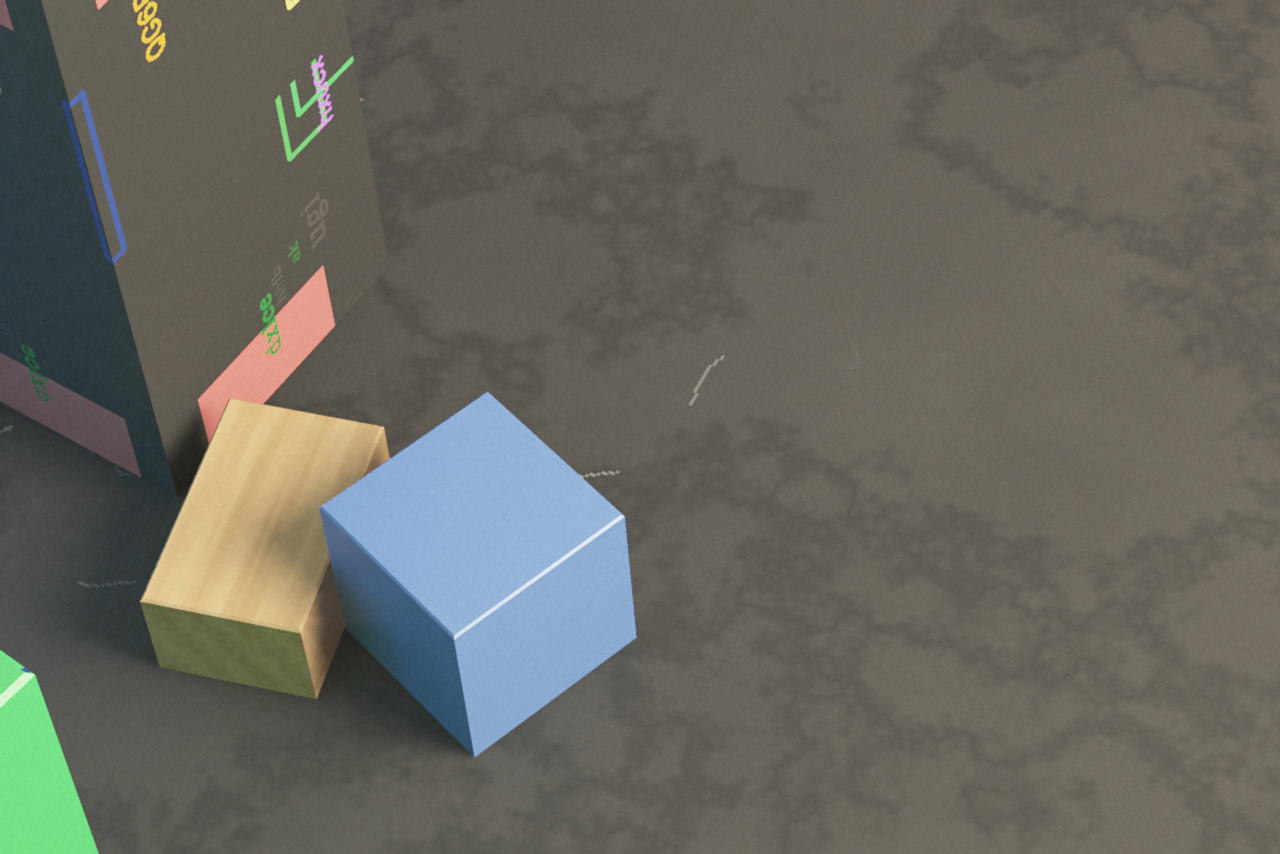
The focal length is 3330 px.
Compute the depth of the block at [259, 550] in camera coordinates. approximately 65.4cm
Are the camera and the spot at [449, 628] separated by more than 83cm? no
Find the distance between the cube at [481, 572] and the camera. approximately 62.6cm
Work out which of the spot at [506, 406] and the spot at [55, 49] is closer to the camera. the spot at [55, 49]
From the camera, how far is the spot at [313, 568]? approximately 65.0cm
Say the depth of the spot at [257, 682]. approximately 66.1cm
